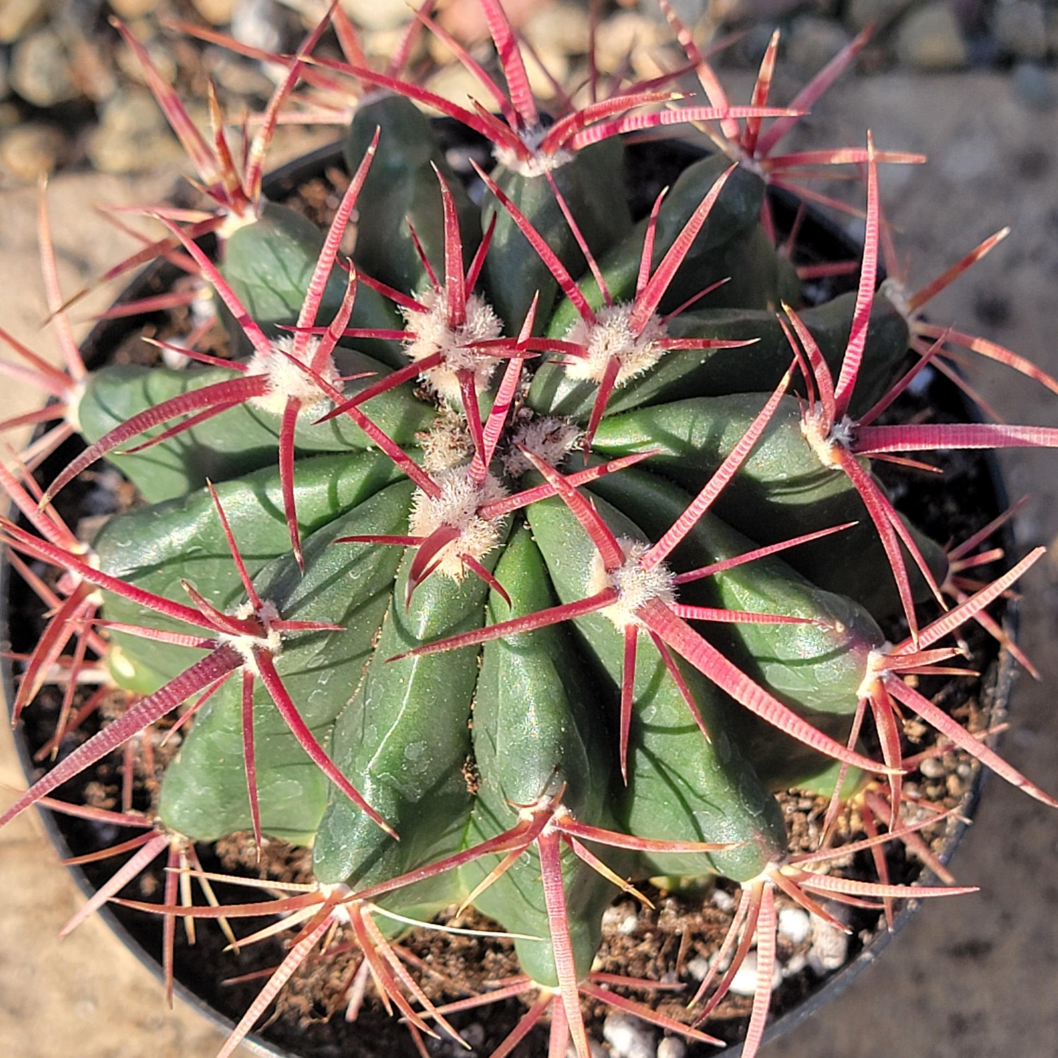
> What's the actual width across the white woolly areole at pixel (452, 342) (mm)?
11 mm
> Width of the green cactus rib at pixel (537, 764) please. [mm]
14 mm
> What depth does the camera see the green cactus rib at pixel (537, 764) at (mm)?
160 mm
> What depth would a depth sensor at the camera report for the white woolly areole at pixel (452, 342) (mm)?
173 mm
